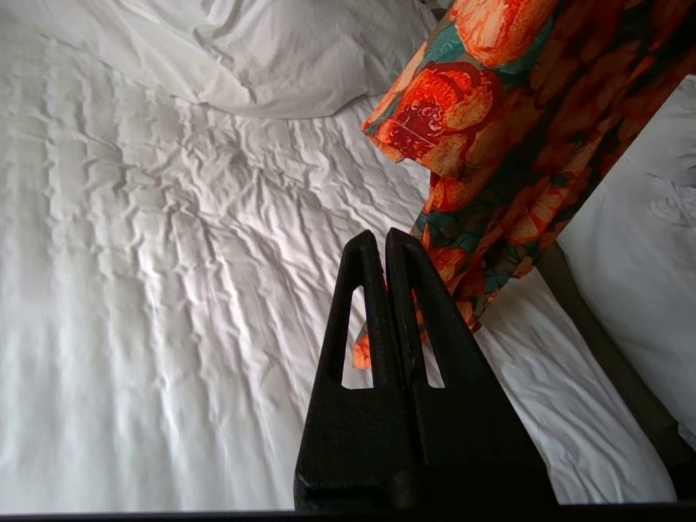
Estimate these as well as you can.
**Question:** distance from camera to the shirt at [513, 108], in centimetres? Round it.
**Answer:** 29 cm

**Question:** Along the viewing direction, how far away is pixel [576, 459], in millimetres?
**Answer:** 772 mm

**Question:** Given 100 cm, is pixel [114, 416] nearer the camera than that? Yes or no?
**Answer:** Yes

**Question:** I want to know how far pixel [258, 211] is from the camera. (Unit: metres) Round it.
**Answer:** 0.92 m

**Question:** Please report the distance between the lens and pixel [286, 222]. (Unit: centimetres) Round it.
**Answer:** 92 cm

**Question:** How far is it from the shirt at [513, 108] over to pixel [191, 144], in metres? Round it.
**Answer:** 0.82 m

